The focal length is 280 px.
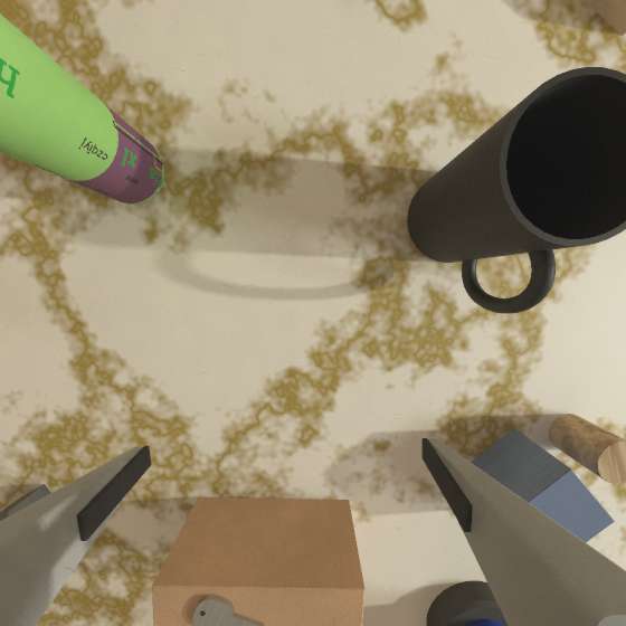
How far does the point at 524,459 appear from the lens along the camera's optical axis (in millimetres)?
227

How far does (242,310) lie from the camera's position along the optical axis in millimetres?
241

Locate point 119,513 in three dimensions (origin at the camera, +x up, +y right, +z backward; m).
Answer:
(-0.190, -0.184, -0.262)

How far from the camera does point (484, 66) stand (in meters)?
0.221

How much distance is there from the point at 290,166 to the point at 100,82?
162 millimetres

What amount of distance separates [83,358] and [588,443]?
431 mm

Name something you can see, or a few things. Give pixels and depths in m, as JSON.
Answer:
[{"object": "mug", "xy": [543, 179], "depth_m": 0.178}, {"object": "can", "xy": [69, 126], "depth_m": 0.138}, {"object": "cylinder", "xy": [590, 446], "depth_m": 0.220}, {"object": "cube", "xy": [544, 484], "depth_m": 0.204}, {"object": "key", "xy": [219, 613], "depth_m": 0.183}, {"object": "box", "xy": [265, 562], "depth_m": 0.202}]

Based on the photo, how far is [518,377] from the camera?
0.251 metres

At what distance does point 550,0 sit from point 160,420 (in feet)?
1.552

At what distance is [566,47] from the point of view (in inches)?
8.65

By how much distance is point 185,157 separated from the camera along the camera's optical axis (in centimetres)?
22.6

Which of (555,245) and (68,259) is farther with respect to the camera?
(68,259)

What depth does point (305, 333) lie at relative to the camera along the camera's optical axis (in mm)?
244

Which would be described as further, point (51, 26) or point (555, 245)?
point (51, 26)

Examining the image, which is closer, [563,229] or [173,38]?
[563,229]

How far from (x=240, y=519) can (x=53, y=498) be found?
20.5 cm

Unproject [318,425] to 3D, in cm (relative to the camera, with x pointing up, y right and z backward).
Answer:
(-10.3, 0.5, -25.4)

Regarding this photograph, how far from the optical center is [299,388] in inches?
9.84
